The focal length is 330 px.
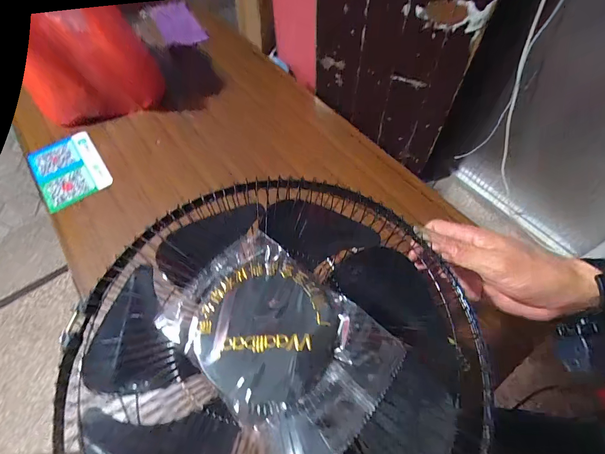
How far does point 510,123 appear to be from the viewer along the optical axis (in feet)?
3.858

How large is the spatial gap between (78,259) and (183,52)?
0.547 meters

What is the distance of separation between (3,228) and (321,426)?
1712mm

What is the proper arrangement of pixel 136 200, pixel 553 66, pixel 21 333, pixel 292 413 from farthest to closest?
pixel 21 333 > pixel 553 66 > pixel 136 200 > pixel 292 413

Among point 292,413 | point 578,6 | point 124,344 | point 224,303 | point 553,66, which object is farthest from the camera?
point 553,66

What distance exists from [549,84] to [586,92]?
0.155 meters

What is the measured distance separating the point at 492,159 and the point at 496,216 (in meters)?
0.266

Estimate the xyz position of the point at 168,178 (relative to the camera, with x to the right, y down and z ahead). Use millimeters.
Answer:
(-254, -92, 625)

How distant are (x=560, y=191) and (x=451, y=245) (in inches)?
53.40

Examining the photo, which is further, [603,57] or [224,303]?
[603,57]

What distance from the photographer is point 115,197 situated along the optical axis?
0.608 meters

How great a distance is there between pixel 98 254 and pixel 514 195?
146.9 cm

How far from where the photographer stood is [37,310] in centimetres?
119.8

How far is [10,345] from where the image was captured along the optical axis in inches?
45.26

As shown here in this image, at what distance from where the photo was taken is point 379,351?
212mm

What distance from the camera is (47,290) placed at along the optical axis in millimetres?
1228

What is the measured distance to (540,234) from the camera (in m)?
1.303

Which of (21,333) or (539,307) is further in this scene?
(21,333)

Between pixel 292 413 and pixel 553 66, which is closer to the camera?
pixel 292 413

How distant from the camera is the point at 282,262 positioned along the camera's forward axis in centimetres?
24.4

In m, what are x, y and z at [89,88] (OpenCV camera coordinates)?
(-0.428, -0.278, 0.660)

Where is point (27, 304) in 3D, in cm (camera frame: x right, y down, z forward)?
(-100.8, 28.4, 120.6)

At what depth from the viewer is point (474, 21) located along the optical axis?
0.890 metres
